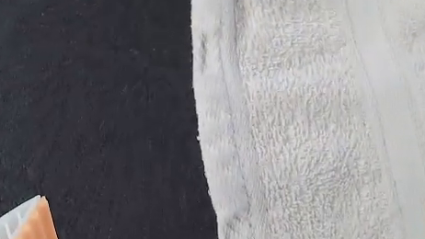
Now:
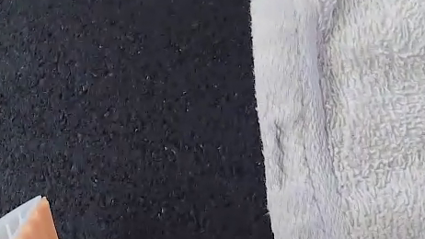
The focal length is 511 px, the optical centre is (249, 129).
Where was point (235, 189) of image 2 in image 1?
[172, 73]
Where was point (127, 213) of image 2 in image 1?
[101, 86]
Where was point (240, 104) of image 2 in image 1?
[180, 22]
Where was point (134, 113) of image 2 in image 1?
[111, 25]
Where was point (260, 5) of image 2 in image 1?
out of view
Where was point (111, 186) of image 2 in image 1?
[92, 69]
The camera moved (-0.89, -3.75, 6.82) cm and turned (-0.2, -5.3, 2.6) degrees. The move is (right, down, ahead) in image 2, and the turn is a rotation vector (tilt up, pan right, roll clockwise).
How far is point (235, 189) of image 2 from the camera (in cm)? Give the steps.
In image 1: (172, 73)
Lens distortion: small
Without the rotation = (172, 73) rotated by (0.2, 5.3, -2.6) degrees = (217, 74)
Shift in y = 74 - 189 = -115 px
Pixels from centre = 74 - 129 = -55 px
Depth = (focal length * move down - pixels from centre * move ahead) / shift = (511 * (-3.75) - (-55) * 6.82) / (-115) = (-1916.25 - (-375.1)) / (-115) = -1541.15 / (-115) = 13.4 cm
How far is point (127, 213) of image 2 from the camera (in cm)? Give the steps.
In image 1: (101, 86)
Lens distortion: too large to triangulate
Estimated depth ≈ 12.8 cm
